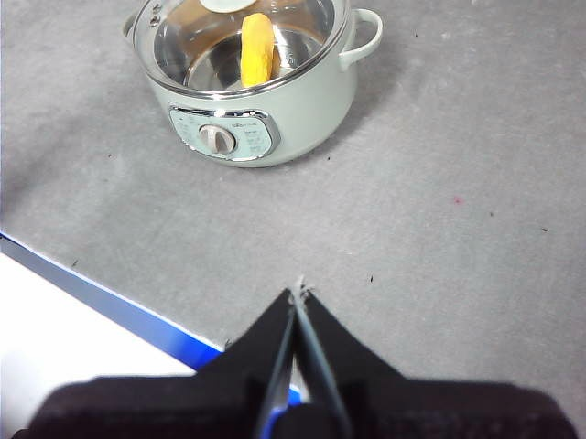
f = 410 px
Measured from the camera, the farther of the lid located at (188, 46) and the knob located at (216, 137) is the lid.
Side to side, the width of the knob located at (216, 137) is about 3.9 cm.
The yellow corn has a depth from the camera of 48.8 cm.
